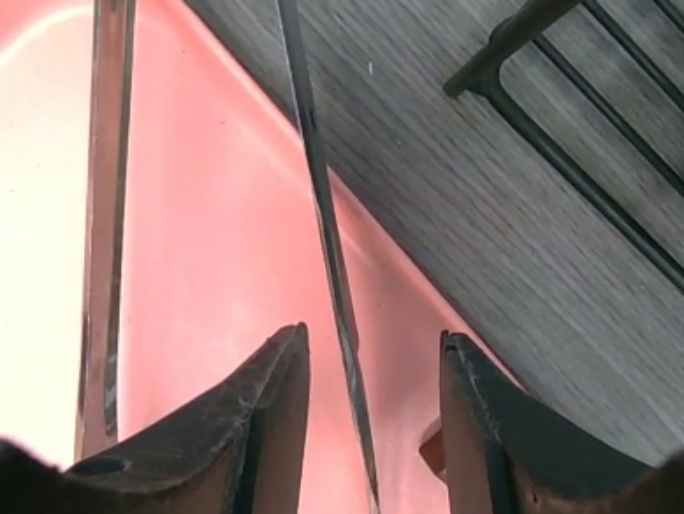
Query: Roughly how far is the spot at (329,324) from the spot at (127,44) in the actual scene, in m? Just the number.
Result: 0.087
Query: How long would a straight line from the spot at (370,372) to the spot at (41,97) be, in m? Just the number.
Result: 0.110
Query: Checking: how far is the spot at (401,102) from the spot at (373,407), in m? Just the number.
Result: 0.083
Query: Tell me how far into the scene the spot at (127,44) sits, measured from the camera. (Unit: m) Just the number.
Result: 0.174
